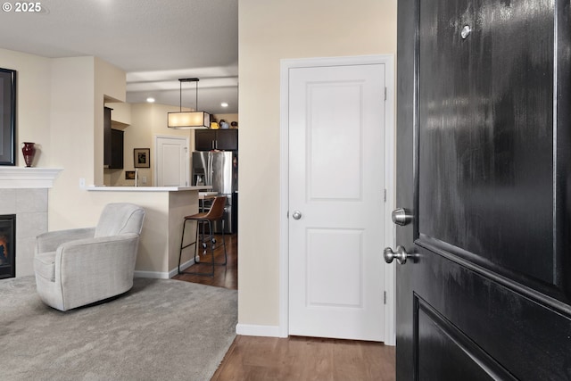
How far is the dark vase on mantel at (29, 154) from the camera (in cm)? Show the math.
Opposite edges: (30, 142), (26, 167)
Physical size ≈ 30.0 cm
Apparent size = √((30 - 26)² + (167 - 142)²) = 25 px
Focal length ≈ 320 px
Depth = focal length × physical size / apparent size = 320 × 30.0 / 25 = 384.0 cm
